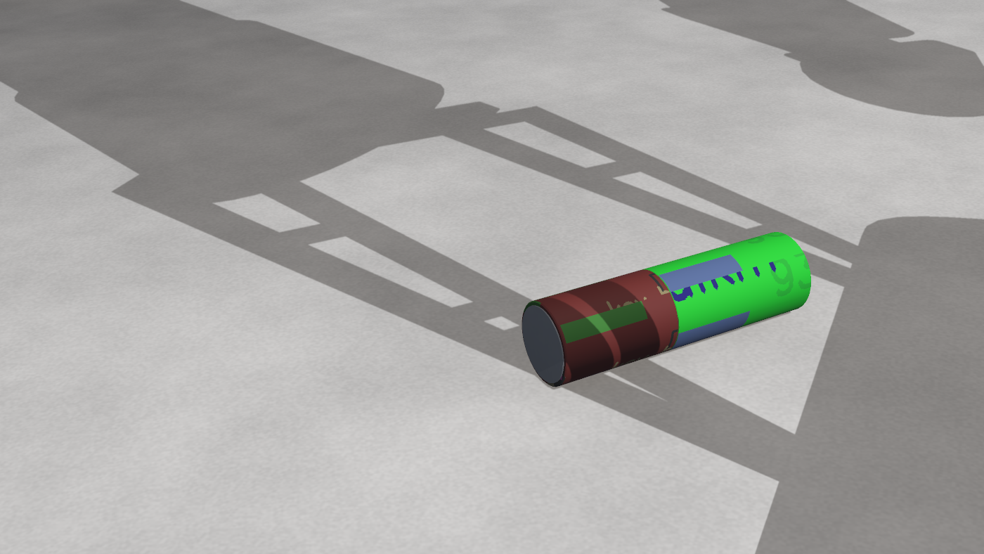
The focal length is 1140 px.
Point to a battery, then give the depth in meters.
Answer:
(663, 307), 0.184 meters

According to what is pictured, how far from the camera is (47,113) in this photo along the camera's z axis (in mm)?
328

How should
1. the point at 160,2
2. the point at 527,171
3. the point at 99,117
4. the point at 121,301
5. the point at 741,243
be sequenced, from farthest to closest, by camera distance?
the point at 160,2 > the point at 99,117 > the point at 527,171 > the point at 121,301 > the point at 741,243

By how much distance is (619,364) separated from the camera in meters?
0.185

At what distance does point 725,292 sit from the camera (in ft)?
0.621

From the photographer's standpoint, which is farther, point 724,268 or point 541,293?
point 541,293

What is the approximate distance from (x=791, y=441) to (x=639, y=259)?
6.6 cm

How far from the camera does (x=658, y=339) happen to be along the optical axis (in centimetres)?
18.5

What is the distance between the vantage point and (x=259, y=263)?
0.231 m

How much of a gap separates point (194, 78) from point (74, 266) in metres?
0.135

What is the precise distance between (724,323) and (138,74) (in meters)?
0.238

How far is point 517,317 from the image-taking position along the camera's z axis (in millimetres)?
206

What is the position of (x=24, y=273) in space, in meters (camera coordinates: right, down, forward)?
(-0.095, -0.001, 0.232)

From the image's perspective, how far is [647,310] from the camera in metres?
0.183

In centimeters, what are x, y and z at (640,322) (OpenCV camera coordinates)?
(2.4, 0.7, 18.2)

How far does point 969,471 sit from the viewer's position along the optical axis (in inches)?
6.32

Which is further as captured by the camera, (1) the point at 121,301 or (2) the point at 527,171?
(2) the point at 527,171
